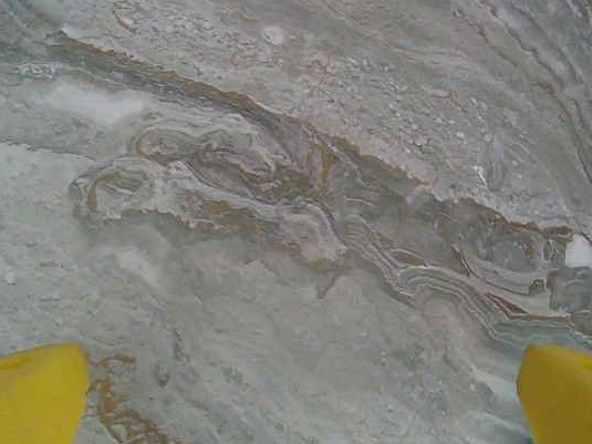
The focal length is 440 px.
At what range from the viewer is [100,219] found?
155 mm

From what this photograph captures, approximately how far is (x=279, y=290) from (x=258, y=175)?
4.6 centimetres

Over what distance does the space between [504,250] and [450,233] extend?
28mm

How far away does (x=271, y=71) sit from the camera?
0.188 meters

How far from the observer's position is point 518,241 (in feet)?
0.659

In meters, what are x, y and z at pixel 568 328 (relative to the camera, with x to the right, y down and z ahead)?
(0.123, 0.048, 0.197)

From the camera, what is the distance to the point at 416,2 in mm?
220

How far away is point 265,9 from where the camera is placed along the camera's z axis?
19.5 cm

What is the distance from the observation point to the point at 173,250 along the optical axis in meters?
0.159

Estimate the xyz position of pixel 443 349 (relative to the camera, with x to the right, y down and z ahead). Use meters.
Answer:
(0.060, 0.052, 0.178)

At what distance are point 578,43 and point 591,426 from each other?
0.246m

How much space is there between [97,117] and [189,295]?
2.98 inches

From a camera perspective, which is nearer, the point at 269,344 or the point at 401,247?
the point at 269,344

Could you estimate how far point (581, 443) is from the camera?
0.262 ft

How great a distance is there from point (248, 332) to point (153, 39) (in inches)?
4.89

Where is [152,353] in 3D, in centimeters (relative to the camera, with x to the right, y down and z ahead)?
(-4.9, 4.5, 14.9)

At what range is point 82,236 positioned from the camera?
0.498 feet

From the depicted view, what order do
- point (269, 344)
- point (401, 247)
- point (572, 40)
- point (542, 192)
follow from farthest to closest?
point (572, 40) → point (542, 192) → point (401, 247) → point (269, 344)

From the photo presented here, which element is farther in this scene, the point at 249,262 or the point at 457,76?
the point at 457,76

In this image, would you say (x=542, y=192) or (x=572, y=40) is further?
(x=572, y=40)

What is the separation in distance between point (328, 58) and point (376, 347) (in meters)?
0.128

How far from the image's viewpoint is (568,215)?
21.3cm

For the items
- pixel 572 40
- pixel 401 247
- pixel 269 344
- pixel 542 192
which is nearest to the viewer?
pixel 269 344
